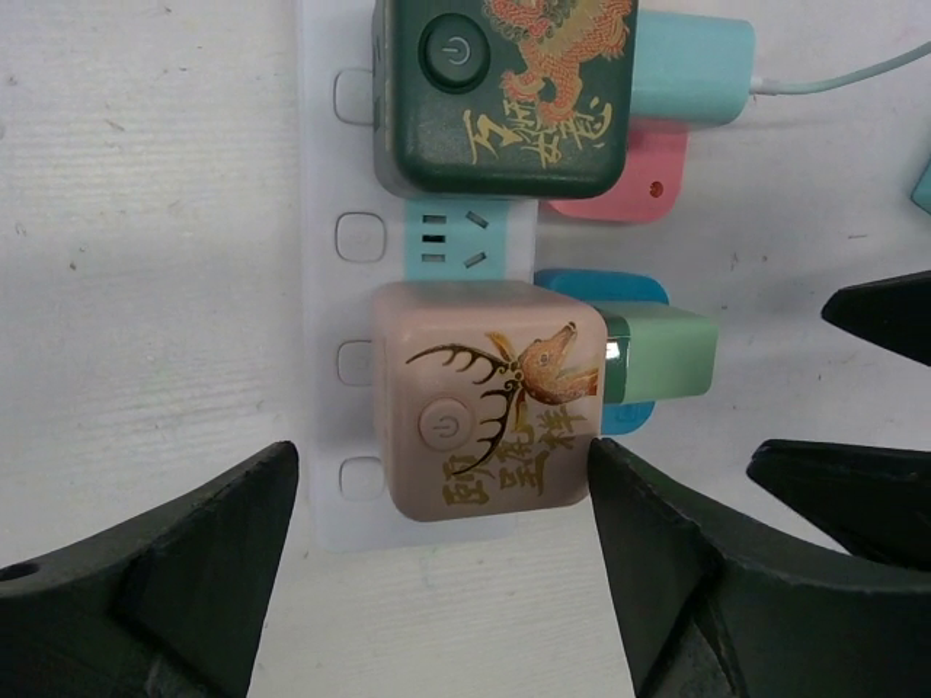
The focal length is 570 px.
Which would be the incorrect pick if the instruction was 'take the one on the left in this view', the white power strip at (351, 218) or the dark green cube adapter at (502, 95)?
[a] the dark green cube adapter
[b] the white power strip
[a]
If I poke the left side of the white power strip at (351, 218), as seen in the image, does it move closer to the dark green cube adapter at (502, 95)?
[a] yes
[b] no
[a]
